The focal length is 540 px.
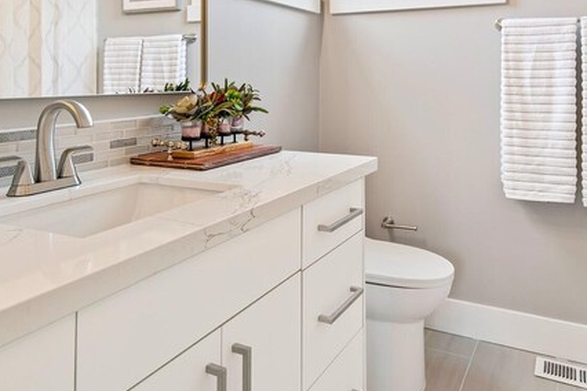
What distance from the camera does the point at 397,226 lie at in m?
2.40

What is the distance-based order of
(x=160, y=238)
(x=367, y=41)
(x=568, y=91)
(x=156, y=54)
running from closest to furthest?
(x=160, y=238) → (x=156, y=54) → (x=568, y=91) → (x=367, y=41)

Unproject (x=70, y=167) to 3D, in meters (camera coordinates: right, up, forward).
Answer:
(-0.48, 0.06, 1.19)

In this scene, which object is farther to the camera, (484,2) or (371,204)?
(371,204)

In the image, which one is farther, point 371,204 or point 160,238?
point 371,204

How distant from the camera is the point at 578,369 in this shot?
205 cm

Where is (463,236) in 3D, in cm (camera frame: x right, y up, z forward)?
(73, -17, 229)

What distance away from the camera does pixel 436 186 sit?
2.31m

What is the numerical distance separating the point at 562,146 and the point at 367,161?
3.11ft

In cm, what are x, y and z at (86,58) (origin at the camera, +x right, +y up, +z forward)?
(-51, 34, 133)

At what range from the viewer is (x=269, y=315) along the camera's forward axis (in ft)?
3.43

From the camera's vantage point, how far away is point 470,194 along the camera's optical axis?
225 centimetres

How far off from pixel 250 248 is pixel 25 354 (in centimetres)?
44

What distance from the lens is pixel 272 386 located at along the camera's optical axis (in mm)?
1069

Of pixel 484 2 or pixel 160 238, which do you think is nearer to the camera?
pixel 160 238

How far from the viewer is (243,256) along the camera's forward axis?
0.95m

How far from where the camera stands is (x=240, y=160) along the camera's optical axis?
1495mm

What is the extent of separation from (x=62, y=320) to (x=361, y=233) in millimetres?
986

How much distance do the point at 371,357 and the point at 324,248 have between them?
32.6 inches

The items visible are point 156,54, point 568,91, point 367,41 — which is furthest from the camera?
point 367,41

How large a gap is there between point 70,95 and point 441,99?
1510mm

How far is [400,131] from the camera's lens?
236 centimetres

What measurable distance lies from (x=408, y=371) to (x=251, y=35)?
1325mm
